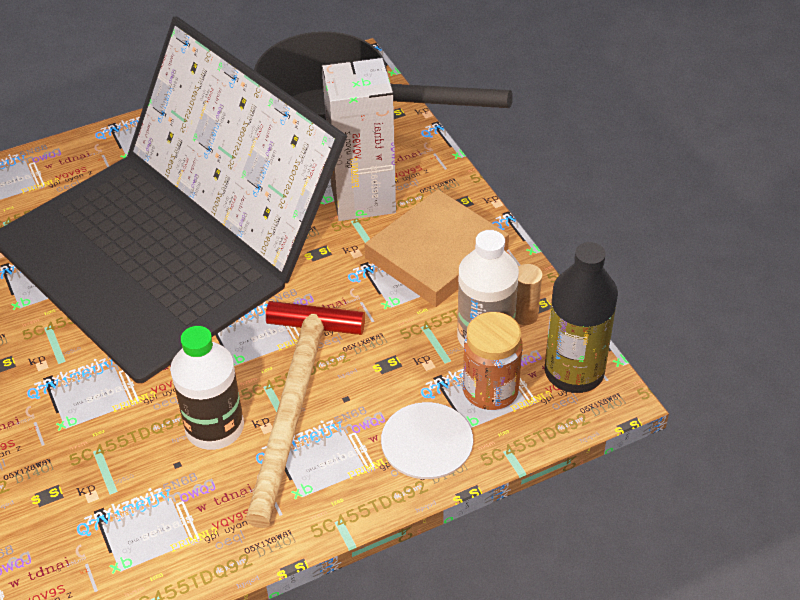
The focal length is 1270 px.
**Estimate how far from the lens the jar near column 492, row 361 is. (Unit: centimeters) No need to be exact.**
131 cm

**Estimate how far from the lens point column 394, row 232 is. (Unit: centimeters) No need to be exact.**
152 cm

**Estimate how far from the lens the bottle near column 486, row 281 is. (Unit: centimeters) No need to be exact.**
134 cm

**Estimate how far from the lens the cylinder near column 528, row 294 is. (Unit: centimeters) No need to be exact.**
141 cm

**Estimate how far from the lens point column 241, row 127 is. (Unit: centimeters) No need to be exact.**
151 cm

